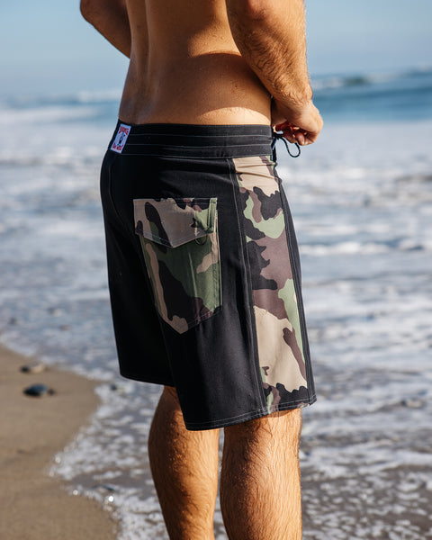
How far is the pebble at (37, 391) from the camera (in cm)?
334.6
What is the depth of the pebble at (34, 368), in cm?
361.1
